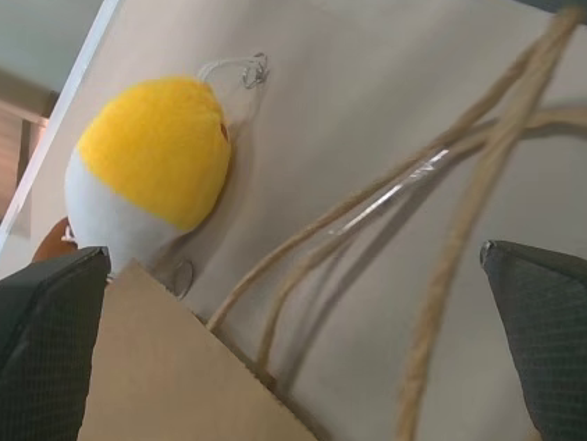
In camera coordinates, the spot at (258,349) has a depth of 184 mm.
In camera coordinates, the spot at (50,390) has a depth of 70 mm.
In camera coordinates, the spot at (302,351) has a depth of 168 mm.
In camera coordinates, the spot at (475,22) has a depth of 162 mm.
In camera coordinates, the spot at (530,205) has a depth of 126 mm.
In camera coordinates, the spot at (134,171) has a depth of 225 mm.
